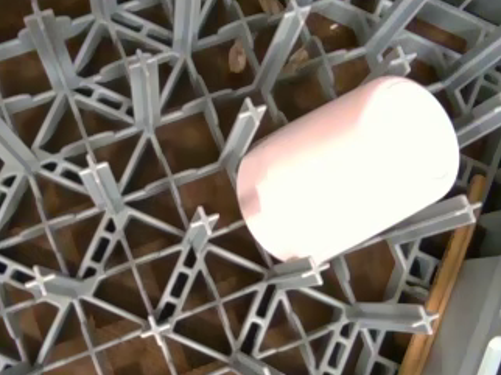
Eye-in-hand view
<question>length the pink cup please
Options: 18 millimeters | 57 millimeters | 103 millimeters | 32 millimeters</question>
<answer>103 millimeters</answer>
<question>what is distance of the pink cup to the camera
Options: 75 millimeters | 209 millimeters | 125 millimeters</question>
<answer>209 millimeters</answer>
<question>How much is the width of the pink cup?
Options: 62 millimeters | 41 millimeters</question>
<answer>62 millimeters</answer>
